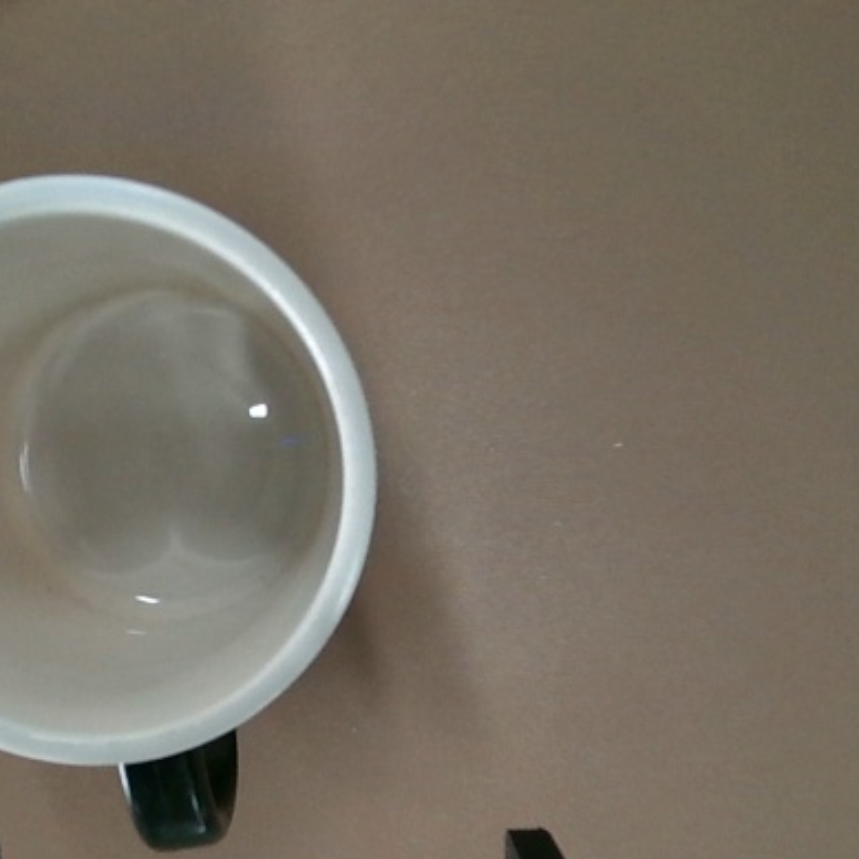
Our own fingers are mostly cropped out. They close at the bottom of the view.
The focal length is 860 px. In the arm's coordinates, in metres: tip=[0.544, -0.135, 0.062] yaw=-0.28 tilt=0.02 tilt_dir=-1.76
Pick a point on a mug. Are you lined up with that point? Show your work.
Mug: at (82, 469)
Spot straight below the gripper: (269, 719)
Gap right in the image ≈ -0.047 m
Gap up in the image ≈ 0.069 m
Image right, in the arm's axes = (cos(yaw), sin(yaw)) = (cos(-0.28), sin(-0.28)) = (0.961, -0.276)
Image up, in the arm's axes = (-sin(yaw), cos(yaw)) = (0.276, 0.961)
Move = gap right × image right + gap up × image up = -0.047 × (0.961, -0.276) + 0.069 × (0.276, 0.961) = (-0.026, 0.079) m
New position = tip + move = (0.544, -0.135) + (-0.026, 0.079) = (0.518, -0.056) m
Distance to move = √((-0.026)² + 0.079²) = 0.083 m
Lined up (within 0.02 m)? 0.083 ≥ 0.02, so no
